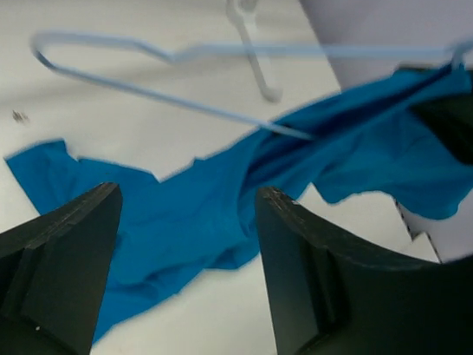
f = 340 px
Along the gripper's forward direction, how far do the fingertips have left to the cloth seen at <355, 151> (inches)? Roughly is fine. Number only.
Answer:
4
I need to center on the cloth seen at <355, 151>. Shift left or right?
Answer:
right
